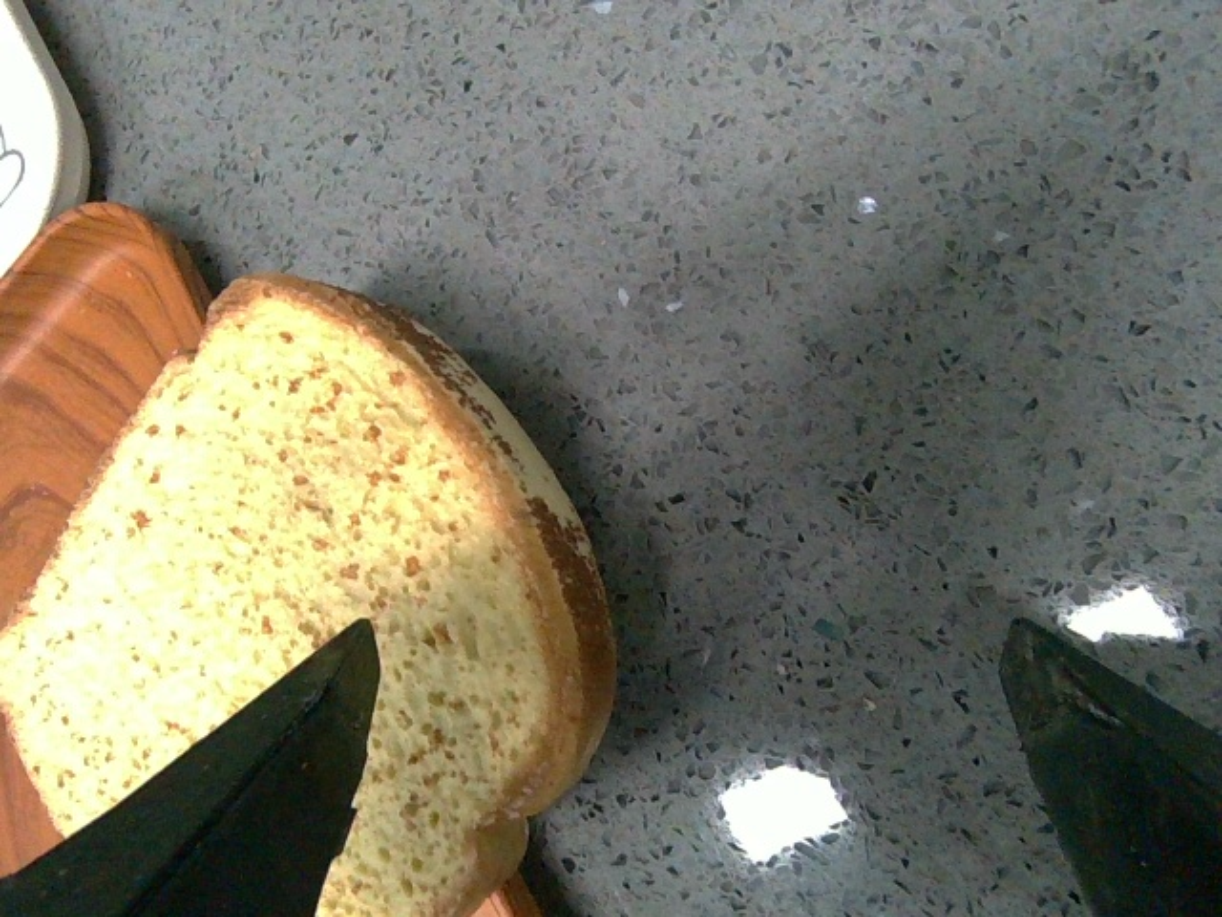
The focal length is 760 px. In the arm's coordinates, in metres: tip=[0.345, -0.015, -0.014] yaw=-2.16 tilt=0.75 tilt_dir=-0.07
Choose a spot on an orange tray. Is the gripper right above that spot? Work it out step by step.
Orange tray: pixel (104, 297)
Where the gripper would land: (735, 618)
Offset right in the image ~ -0.160 m
Offset up in the image ~ 0.072 m
Image right, in the arm's axes = (cos(yaw), sin(yaw)) = (cos(-2.16), sin(-2.16)) = (-0.556, -0.831)
Image up, in the arm's axes = (-sin(yaw), cos(yaw)) = (0.831, -0.556)
Move = offset right * image right + offset up * image up = -0.160 * (-0.556, -0.831) + 0.072 * (0.831, -0.556) = (0.149, 0.093) m
Goal = tip + move = (0.345, -0.015) + (0.149, 0.093) = (0.494, 0.078) m
Length of the move = sqrt(0.149**2 + 0.093**2) = 0.176 m
Lined up (within 0.02 m)? 0.176 >= 0.02, so no
